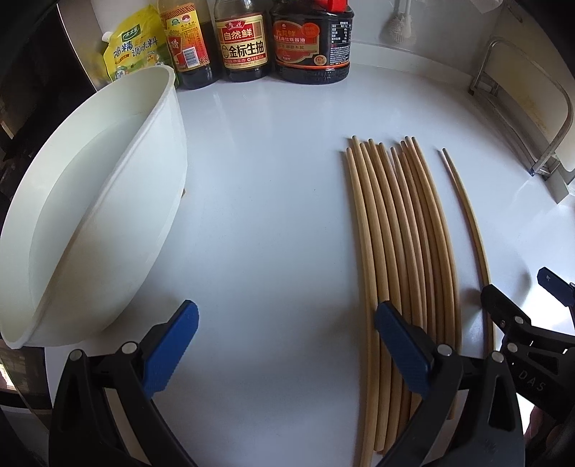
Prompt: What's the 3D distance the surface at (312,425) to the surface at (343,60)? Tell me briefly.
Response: It's about 346 mm.

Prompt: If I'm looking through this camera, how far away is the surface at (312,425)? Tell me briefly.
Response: It's roughly 93 mm from the lens.

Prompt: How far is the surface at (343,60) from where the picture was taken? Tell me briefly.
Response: Looks like 195 mm.

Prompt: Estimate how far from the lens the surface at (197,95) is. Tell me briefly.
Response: The camera is 235 mm from the surface at (197,95).

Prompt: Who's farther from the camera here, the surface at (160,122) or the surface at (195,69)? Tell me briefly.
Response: Farther: the surface at (195,69)

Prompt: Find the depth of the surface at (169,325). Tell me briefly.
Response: Its depth is about 79 mm.

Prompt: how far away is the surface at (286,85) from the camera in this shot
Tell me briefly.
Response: 224 mm, roughly.

